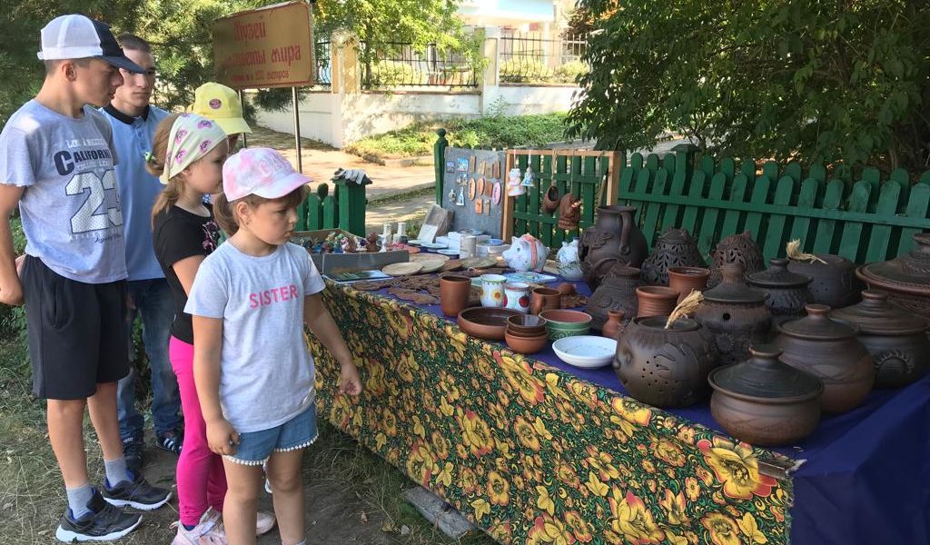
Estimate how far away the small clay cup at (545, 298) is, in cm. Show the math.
Opposite edges: (530, 300), (561, 300)
True size: about 11.3 cm
Apparent size = 561 - 530 = 31 px
Focal length: about 680 px
Depth = focal length * true size / apparent size = 680 * 11.3 / 31 = 247.9 cm
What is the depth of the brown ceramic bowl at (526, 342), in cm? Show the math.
Opposite edges: (505, 339), (547, 343)
True size: about 13.2 cm
Apparent size = sqrt((547 - 505)^2 + (343 - 339)^2) = 42 px
Depth = focal length * true size / apparent size = 680 * 13.2 / 42 = 213.7 cm
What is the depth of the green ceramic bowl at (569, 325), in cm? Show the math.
Opposite edges: (546, 326), (591, 317)
True size: about 15.3 cm
Apparent size = sqrt((591 - 546)^2 + (326 - 317)^2) = 46 px
Depth = focal length * true size / apparent size = 680 * 15.3 / 46 = 226.2 cm
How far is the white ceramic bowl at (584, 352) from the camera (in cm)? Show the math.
Opposite edges: (552, 349), (616, 349)
True size: about 19.6 cm
Apparent size = 616 - 552 = 64 px
Depth = focal length * true size / apparent size = 680 * 19.6 / 64 = 208.3 cm
